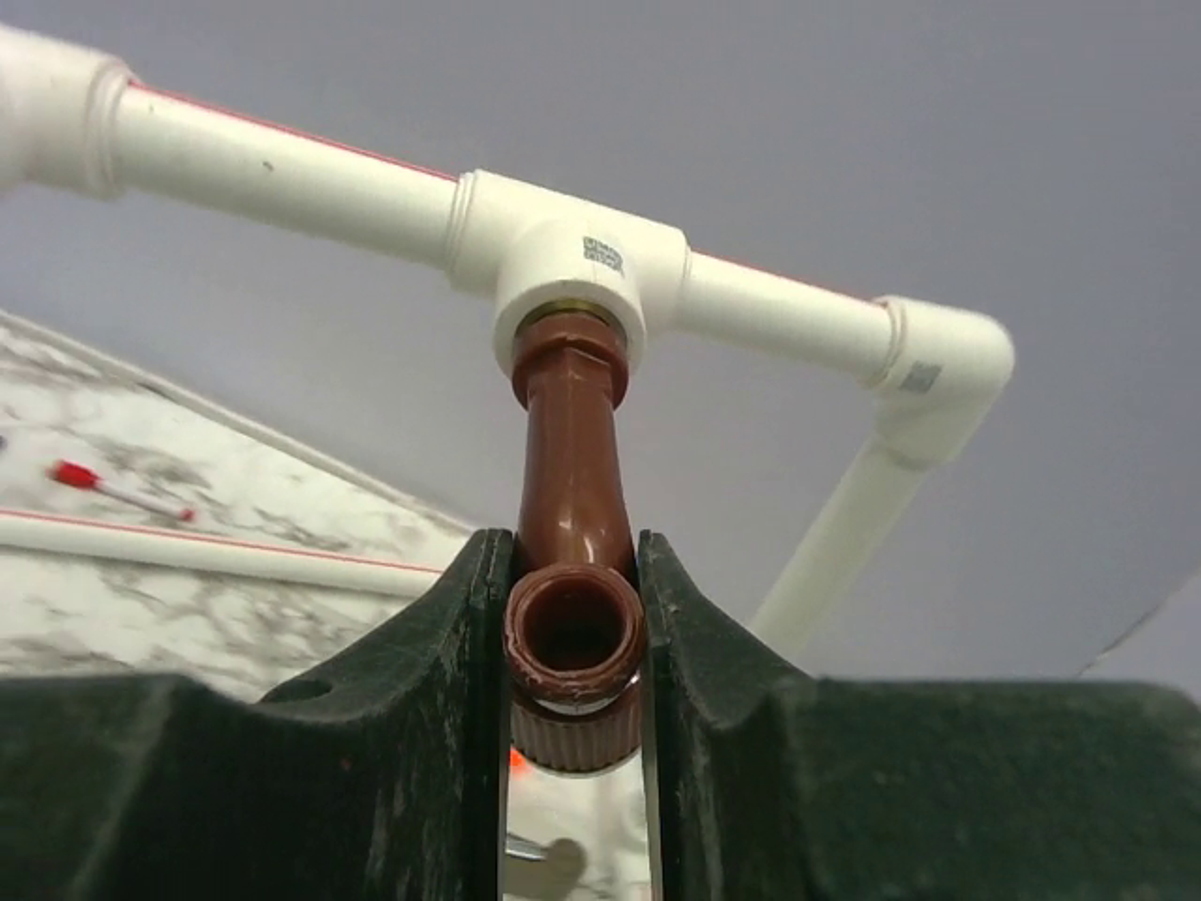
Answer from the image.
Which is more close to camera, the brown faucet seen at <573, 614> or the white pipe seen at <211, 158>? The brown faucet.
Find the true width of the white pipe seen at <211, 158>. 23 mm.
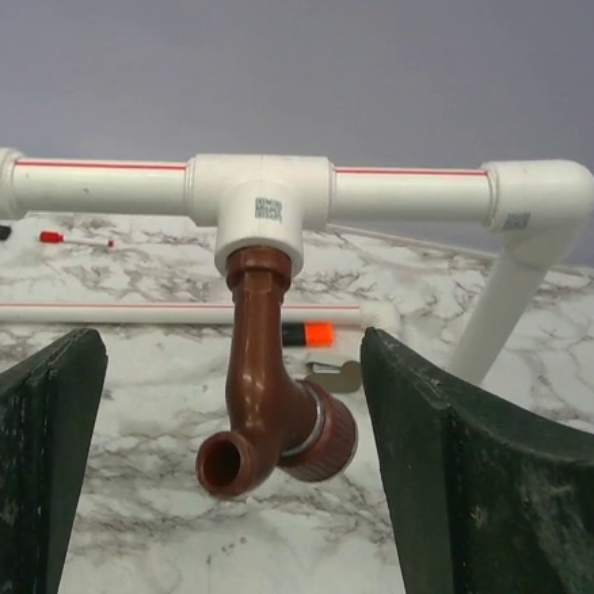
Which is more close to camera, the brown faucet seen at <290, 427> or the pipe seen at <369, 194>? The brown faucet.
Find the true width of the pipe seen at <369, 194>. 22 mm.
